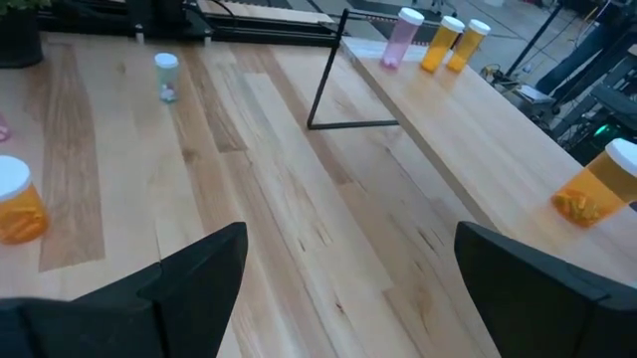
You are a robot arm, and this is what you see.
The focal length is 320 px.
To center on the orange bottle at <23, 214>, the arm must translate left.
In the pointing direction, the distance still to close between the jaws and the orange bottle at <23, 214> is 137 millimeters.
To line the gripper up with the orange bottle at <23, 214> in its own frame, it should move 255 millimeters to the left and 62 millimeters down.
